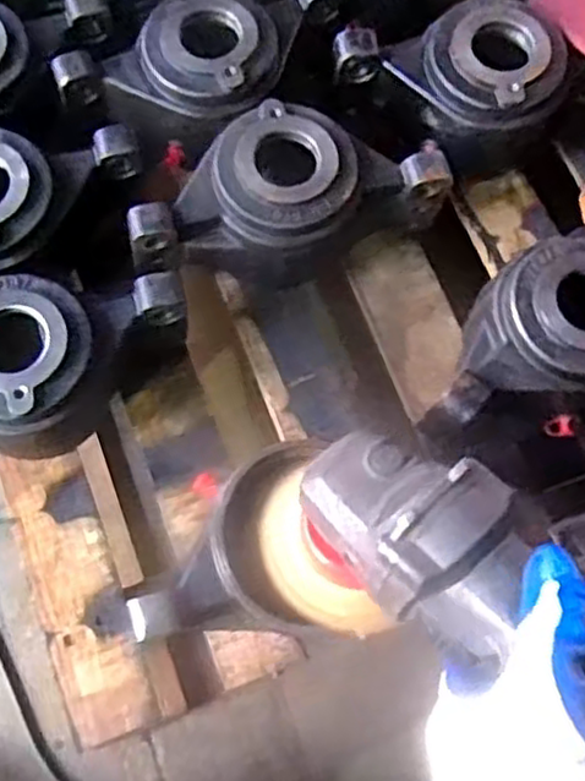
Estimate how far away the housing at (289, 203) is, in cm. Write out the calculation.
Edge pixels: (140, 274), (436, 145)
Physical size: about 23.7 cm
Apparent size = sqrt((436 - 140)^2 + (274 - 145)^2) = 323 px
Focal length: about 840 px
Depth = focal length * physical size / apparent size = 840 * 23.7 / 323 = 61.6 cm
